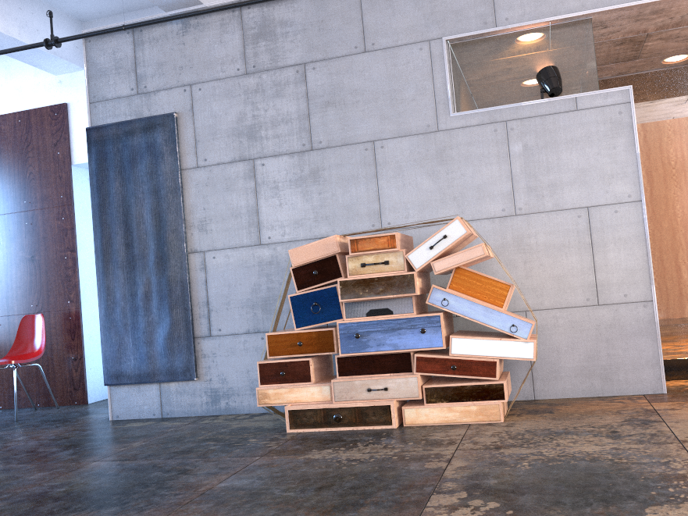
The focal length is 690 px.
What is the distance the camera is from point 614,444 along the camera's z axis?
342 centimetres

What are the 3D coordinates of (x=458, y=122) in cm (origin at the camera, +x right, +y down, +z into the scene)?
(85, -101, 512)

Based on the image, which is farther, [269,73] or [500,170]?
[269,73]

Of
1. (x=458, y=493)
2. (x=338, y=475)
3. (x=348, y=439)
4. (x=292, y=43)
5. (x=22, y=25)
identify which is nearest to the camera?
(x=458, y=493)

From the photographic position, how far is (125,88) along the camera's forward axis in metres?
5.95

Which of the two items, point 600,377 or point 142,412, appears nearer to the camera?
point 600,377

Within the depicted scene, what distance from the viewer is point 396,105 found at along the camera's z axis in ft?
17.3

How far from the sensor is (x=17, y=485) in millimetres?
3831

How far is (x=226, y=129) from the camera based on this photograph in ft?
18.6

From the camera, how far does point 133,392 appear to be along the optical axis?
585cm

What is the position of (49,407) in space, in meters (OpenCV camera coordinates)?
(-3.02, 1.54, 7.19)

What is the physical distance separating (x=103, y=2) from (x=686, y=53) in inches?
217

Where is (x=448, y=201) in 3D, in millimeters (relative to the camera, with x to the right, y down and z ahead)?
(779, -424, 5123)

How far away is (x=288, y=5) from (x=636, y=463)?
166 inches

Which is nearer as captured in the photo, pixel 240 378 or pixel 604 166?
pixel 604 166

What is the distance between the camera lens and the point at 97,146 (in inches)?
235

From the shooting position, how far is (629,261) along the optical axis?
475cm

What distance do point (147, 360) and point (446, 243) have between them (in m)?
2.84

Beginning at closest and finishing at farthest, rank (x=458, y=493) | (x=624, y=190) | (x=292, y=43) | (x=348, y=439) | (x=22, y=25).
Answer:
(x=458, y=493) < (x=348, y=439) < (x=624, y=190) < (x=292, y=43) < (x=22, y=25)

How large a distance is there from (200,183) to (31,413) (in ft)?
10.1

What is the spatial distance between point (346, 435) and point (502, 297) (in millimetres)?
1305

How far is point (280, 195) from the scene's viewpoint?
551 cm

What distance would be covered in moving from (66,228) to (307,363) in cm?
384
